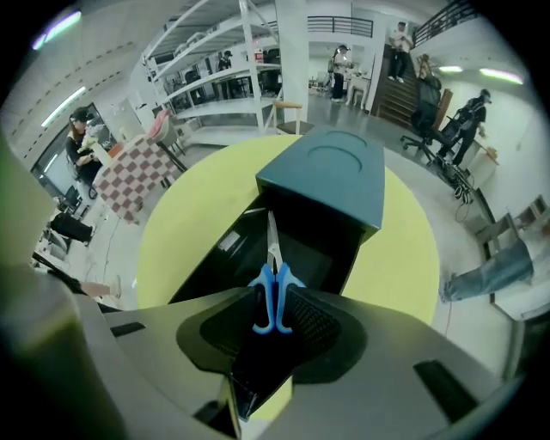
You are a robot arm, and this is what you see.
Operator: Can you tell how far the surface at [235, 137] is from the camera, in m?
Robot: Estimated at 1.51 m.
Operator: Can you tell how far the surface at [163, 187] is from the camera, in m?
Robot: Estimated at 1.42 m.
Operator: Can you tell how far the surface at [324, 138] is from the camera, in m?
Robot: Estimated at 0.19 m.
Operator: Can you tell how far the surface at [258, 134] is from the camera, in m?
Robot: Estimated at 1.48 m.
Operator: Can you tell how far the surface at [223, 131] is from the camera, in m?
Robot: Estimated at 1.71 m.
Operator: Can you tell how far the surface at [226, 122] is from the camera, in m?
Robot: Estimated at 1.87 m.
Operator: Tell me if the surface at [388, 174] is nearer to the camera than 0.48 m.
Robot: Yes.
